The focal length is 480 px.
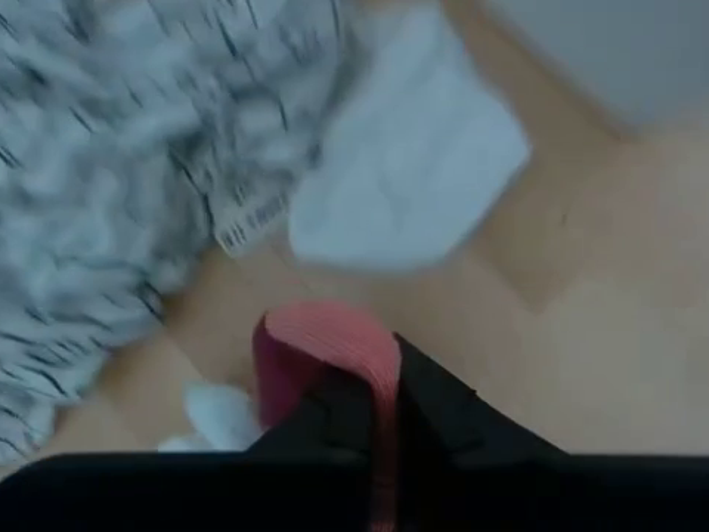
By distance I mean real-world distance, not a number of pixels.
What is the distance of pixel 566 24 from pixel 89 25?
19.7 cm

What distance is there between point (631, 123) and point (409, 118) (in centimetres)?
9.5

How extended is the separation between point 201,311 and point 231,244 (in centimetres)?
3.4

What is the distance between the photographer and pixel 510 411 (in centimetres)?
21.0

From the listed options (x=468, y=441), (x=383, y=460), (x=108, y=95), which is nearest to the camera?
(x=468, y=441)

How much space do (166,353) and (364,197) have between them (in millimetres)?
119

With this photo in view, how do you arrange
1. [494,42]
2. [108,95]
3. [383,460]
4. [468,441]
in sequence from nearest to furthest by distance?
[468,441] < [383,460] < [108,95] < [494,42]

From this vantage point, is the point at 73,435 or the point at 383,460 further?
the point at 73,435

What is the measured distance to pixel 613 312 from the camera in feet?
0.69

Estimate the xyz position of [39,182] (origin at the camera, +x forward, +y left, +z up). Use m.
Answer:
(0.179, 0.122, 0.032)

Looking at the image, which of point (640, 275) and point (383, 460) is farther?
point (640, 275)

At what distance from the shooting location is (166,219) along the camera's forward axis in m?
0.19

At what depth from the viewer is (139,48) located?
0.612 feet

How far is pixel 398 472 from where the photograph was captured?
0.08 m

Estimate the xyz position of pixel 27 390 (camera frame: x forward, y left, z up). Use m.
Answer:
(0.209, 0.149, -0.057)

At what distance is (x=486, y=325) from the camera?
213 millimetres

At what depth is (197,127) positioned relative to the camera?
18.6 centimetres

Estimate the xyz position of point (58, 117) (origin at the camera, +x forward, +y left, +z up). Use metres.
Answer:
(0.185, 0.118, 0.059)

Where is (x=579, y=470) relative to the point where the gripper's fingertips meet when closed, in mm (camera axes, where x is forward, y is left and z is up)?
(-74, -12, 4)

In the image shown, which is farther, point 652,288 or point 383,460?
point 652,288

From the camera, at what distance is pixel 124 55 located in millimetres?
186

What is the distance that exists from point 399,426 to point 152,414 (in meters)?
0.18

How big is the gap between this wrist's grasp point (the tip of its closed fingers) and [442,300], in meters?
0.11

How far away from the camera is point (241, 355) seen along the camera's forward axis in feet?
0.72

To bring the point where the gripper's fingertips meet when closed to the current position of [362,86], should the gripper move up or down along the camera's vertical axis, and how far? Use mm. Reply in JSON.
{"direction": "up", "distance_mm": 91}

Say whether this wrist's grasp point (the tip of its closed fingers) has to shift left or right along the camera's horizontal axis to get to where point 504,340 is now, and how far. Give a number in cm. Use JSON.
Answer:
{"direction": "right", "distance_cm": 6.0}

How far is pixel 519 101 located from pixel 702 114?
2.99 inches
